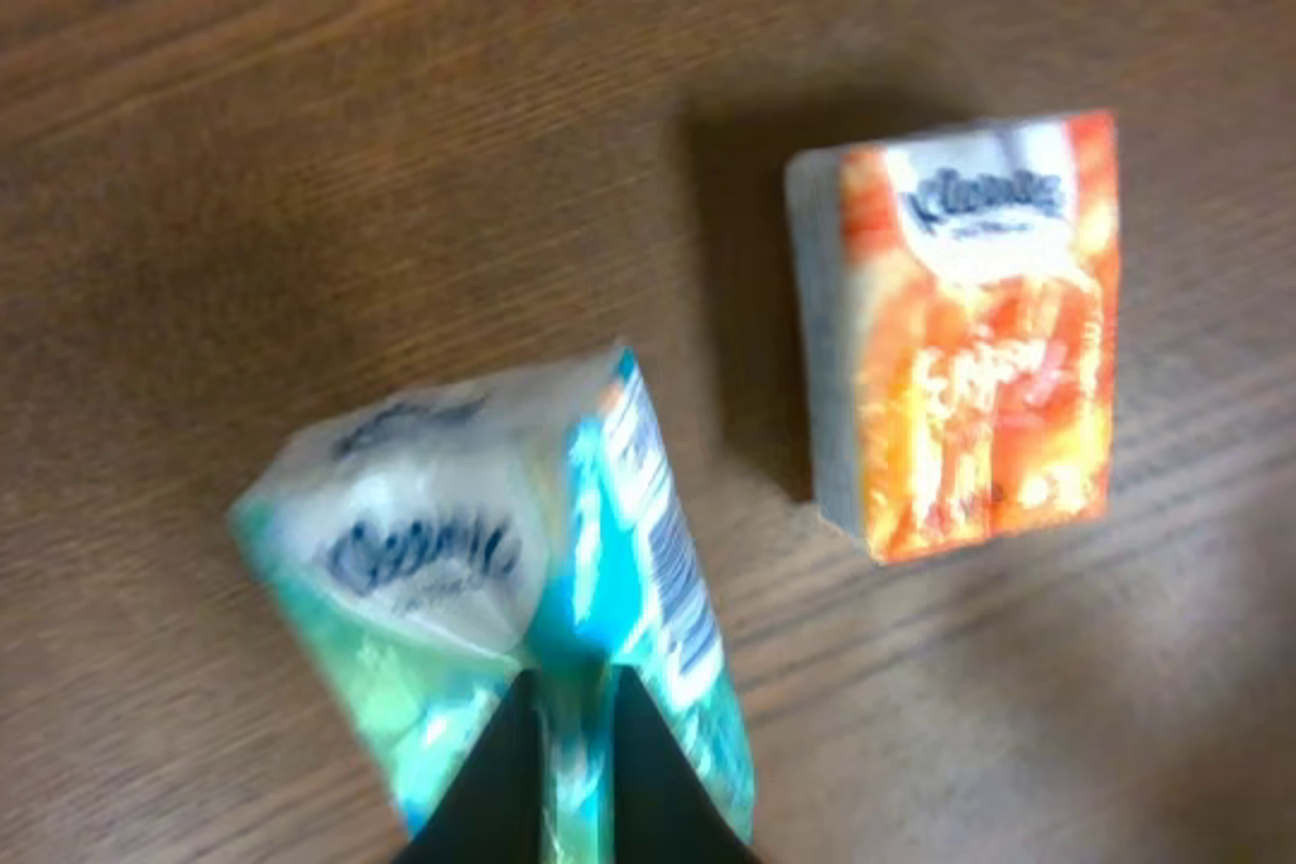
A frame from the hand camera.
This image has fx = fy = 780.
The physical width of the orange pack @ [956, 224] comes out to 5.6 cm.
